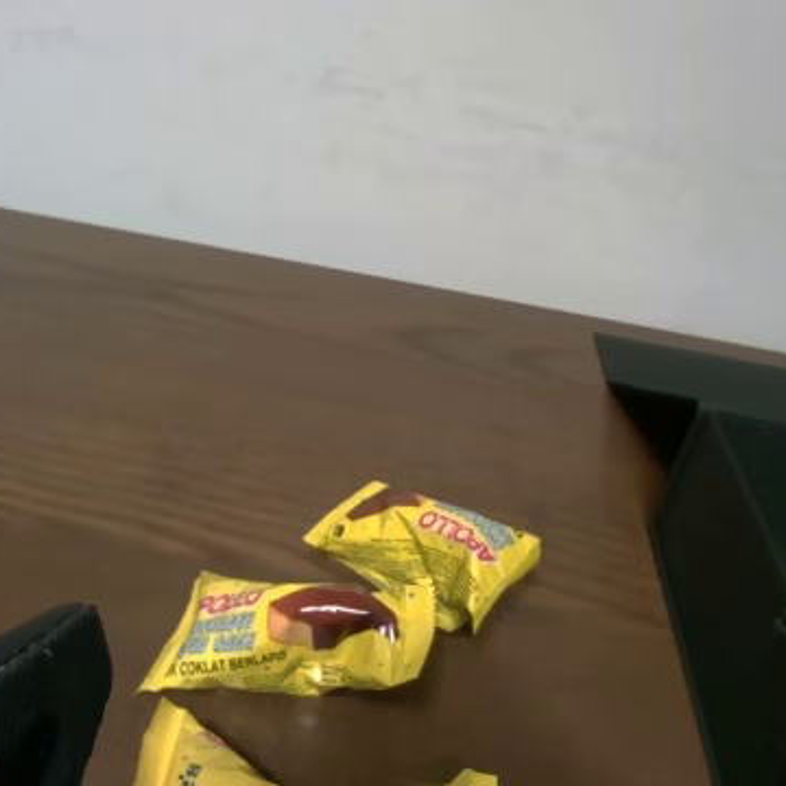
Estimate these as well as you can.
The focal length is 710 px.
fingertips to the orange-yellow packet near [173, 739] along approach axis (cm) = 7.7
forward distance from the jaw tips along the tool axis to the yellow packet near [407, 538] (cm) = 17.7
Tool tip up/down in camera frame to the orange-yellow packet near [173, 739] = down
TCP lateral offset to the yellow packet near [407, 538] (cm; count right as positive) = -0.9
